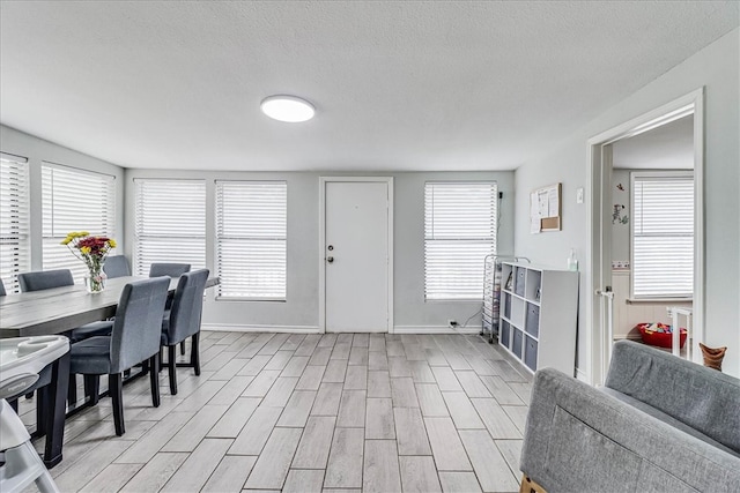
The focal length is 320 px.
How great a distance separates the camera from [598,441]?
105 centimetres

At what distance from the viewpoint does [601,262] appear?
8.26ft

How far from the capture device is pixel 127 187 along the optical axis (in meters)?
4.26

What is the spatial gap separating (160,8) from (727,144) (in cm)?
263

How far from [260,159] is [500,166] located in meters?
2.94

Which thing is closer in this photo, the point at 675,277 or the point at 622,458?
the point at 622,458

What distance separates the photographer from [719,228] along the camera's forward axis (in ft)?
5.08

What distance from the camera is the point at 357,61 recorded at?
5.57 feet

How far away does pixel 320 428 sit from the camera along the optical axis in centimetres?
207

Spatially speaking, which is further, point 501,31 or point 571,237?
point 571,237

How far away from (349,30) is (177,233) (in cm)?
390

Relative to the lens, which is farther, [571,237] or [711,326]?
[571,237]

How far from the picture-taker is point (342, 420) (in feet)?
7.11

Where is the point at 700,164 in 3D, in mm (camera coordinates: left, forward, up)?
(-1696, 1634, 422)

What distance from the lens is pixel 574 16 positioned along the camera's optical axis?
53.5 inches

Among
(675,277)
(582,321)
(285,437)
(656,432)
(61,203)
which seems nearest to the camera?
(656,432)

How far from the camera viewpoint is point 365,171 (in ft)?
13.8

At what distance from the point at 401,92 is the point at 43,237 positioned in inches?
149

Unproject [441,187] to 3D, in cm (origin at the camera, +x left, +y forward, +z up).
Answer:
(-95, 426, 79)

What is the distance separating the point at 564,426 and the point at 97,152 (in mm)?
4741

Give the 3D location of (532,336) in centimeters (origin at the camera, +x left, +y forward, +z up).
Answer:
(-151, 296, -84)

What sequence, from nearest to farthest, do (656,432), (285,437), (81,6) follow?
(656,432) → (81,6) → (285,437)

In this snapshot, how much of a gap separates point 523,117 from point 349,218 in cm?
239
